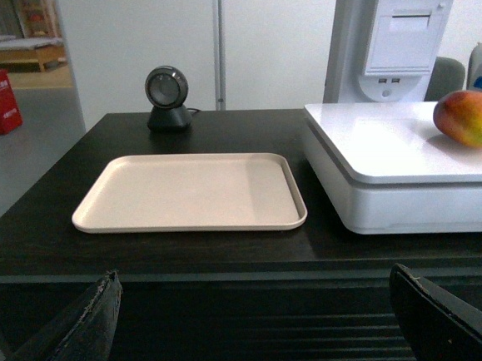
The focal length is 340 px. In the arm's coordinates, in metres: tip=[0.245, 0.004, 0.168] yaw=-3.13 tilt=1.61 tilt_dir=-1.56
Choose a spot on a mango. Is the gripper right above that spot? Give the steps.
Mango: pixel (460, 117)
Spot straight below the gripper: below the image
Error right in the image ≈ 0.269 m
Error up in the image ≈ 0.307 m
Image right, in the arm's axes = (cos(yaw), sin(yaw)) = (cos(-3.13), sin(-3.13)) = (-1.000, -0.012)
Image up, in the arm's axes = (-sin(yaw), cos(yaw)) = (0.012, -1.000)
Move = error right · image right + error up · image up = 0.269 · (-1.000, -0.012) + 0.307 · (0.012, -1.000) = (-0.265, -0.310) m
New position = tip + move = (0.245, 0.004) + (-0.265, -0.310) = (-0.020, -0.306) m
Distance to move = √((-0.265)² + (-0.310)²) = 0.408 m
Lined up (within 0.02 m)? 0.408 ≥ 0.02, so no
